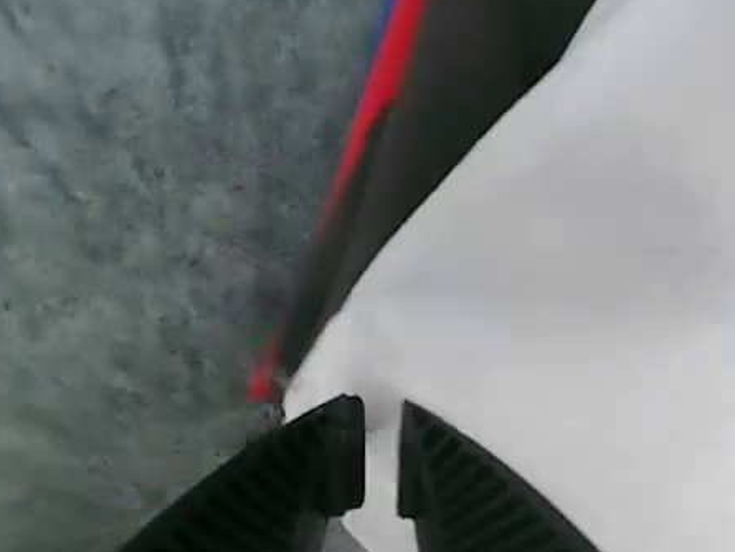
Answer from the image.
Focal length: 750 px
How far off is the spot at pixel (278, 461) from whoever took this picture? About 110 mm from the camera.
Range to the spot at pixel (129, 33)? That's 175 mm.
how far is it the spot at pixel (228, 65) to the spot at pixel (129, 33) roughly 23 mm
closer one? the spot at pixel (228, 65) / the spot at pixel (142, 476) Going with the spot at pixel (228, 65).
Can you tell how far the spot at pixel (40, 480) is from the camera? I'd say 224 mm.
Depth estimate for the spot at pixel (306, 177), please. 187 mm from the camera.
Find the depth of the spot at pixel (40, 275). Depth: 198 mm.
